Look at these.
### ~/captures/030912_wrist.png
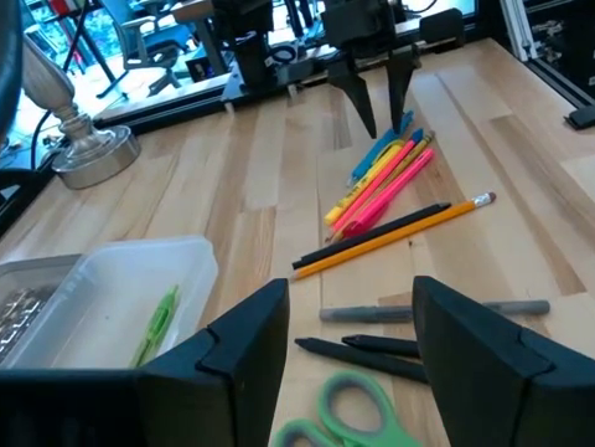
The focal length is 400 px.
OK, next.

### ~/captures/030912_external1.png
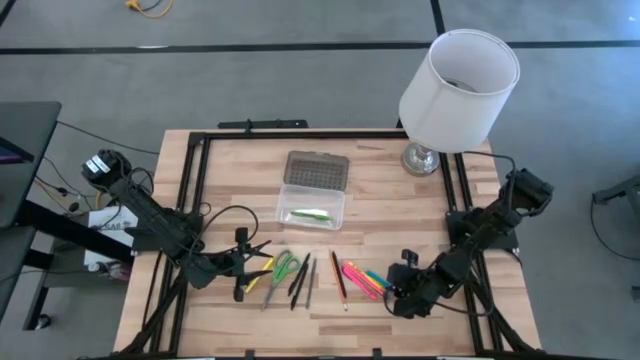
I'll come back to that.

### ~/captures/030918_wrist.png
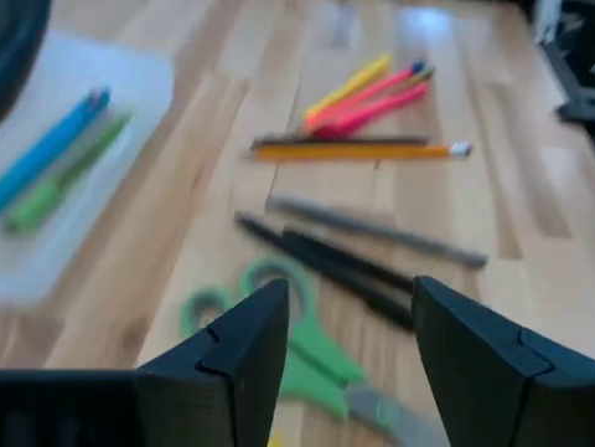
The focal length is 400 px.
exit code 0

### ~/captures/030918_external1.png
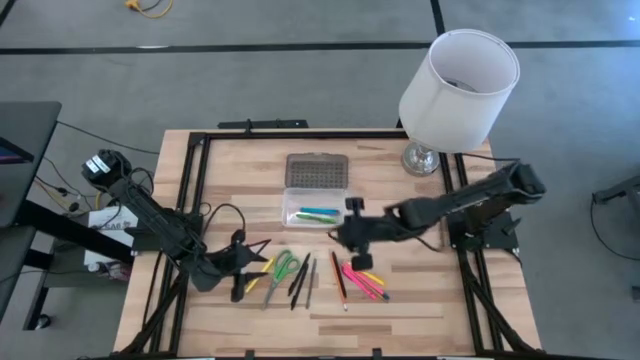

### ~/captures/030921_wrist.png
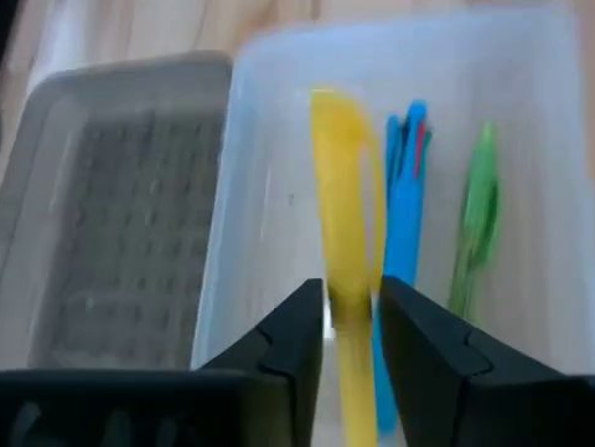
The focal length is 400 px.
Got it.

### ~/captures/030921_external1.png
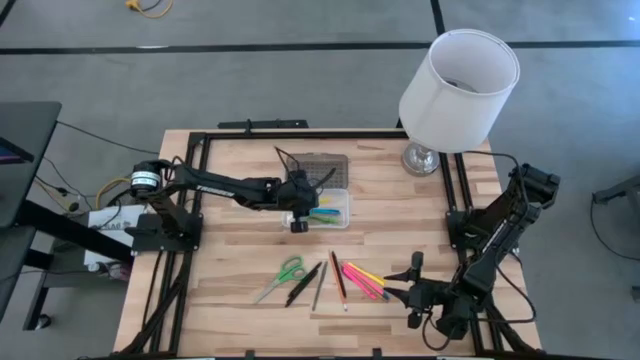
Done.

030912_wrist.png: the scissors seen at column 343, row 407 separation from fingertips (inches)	6
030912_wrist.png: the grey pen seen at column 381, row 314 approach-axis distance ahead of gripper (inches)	6
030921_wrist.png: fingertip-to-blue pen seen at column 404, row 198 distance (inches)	3
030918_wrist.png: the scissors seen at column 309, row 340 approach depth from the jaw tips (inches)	3
